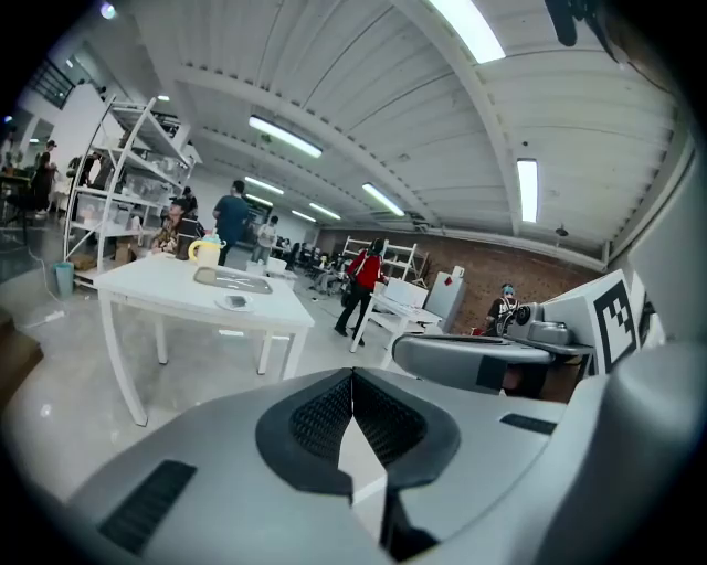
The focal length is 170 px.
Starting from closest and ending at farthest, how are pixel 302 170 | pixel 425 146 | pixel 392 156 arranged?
pixel 425 146 → pixel 392 156 → pixel 302 170

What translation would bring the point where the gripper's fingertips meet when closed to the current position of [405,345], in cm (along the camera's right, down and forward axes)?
(3.0, -0.8, 0.1)

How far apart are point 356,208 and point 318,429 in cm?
538.3

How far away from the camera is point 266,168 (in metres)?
3.854

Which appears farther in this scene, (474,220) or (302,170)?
(302,170)

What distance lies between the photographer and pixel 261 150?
2977mm

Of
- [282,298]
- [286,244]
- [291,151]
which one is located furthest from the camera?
[286,244]

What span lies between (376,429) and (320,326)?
251.5cm

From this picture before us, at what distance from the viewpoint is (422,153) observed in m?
2.011

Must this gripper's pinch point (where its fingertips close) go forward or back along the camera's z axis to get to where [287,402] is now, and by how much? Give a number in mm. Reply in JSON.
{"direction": "back", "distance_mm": 50}

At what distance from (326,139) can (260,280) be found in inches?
98.19

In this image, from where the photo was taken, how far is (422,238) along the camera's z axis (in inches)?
162.92

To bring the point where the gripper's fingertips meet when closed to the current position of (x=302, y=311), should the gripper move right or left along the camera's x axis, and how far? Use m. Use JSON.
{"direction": "left", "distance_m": 0.229}

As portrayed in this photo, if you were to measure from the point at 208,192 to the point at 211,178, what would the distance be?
47.8 centimetres

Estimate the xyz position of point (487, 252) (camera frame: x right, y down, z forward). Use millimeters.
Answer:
(2857, -646, 2953)

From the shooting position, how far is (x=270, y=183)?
14.394ft

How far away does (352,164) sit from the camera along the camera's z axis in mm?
2909

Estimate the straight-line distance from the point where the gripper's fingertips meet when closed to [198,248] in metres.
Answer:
1.042

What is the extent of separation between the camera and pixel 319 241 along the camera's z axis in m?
5.585

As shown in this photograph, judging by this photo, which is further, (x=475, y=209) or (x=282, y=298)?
(x=475, y=209)

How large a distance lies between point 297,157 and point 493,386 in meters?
4.404

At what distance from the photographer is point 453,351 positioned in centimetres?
8.9

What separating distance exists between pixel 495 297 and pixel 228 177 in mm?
7878

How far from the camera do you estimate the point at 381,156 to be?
2409 millimetres

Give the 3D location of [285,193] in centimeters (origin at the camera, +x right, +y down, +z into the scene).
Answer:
(-221.6, -293.9, 491.6)

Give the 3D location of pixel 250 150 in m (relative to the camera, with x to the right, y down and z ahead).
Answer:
(-2.340, -3.020, 2.862)
